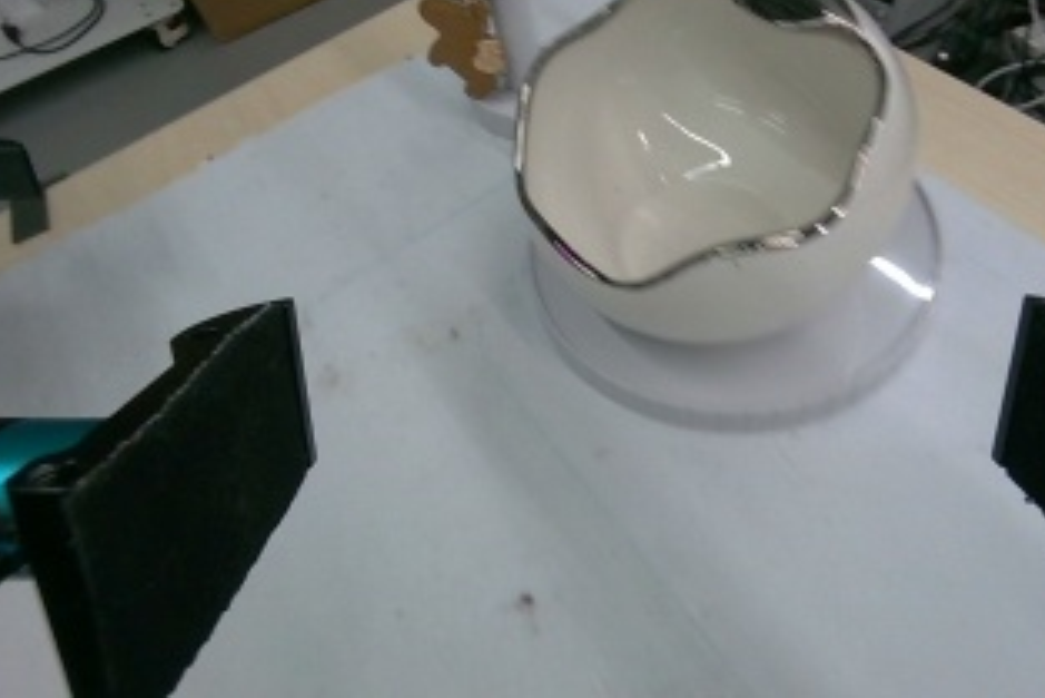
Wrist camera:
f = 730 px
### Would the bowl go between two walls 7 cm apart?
no

